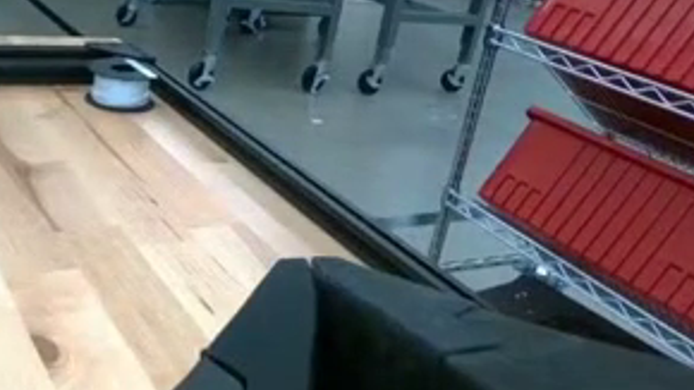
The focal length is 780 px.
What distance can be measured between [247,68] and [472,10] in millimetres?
1228

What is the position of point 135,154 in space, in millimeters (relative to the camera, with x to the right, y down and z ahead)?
(-172, -33, 610)

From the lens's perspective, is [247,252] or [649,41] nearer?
[247,252]

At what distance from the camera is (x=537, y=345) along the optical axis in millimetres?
68

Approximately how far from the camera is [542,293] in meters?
0.878

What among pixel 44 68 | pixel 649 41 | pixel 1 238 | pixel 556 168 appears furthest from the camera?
pixel 556 168

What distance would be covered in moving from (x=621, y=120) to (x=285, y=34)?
3.269 metres

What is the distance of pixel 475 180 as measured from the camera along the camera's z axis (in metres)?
2.879

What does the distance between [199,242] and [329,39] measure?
3.178m

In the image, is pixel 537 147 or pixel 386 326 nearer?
pixel 386 326

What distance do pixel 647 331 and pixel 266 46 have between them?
3.192 m

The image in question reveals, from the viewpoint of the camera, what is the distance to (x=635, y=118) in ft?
4.586

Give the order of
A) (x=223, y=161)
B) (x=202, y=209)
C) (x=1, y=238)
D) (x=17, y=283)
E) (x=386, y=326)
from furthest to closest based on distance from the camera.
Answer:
1. (x=223, y=161)
2. (x=202, y=209)
3. (x=1, y=238)
4. (x=17, y=283)
5. (x=386, y=326)

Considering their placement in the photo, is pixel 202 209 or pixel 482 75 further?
pixel 482 75

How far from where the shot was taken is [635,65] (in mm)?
1281

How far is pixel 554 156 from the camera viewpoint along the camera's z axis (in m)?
1.514

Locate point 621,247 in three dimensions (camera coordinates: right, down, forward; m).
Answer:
(0.447, 0.085, 1.378)

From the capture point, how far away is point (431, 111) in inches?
144.65

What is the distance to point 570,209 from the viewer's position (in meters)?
1.462

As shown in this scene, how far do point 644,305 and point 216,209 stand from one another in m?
0.968

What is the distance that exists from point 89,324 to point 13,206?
0.460ft

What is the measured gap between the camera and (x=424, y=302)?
0.268ft

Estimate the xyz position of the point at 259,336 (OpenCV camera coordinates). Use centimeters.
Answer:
(-0.9, 1.4, 7.7)
